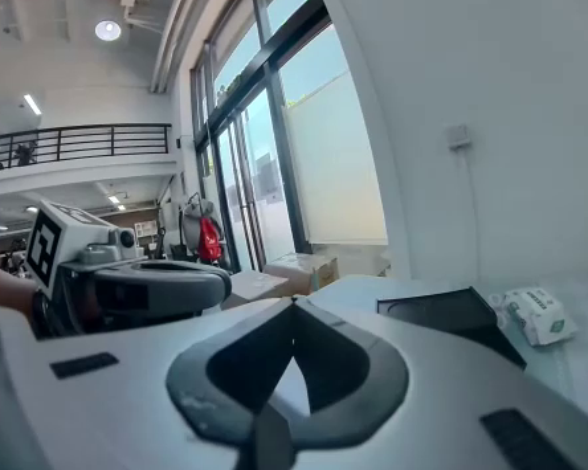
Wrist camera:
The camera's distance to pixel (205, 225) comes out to 8.8 ft.
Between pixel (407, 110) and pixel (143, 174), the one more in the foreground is pixel (407, 110).
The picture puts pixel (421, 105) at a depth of 2.0 ft.
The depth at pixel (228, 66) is 7.8 ft.
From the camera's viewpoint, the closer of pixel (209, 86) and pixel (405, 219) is pixel (405, 219).
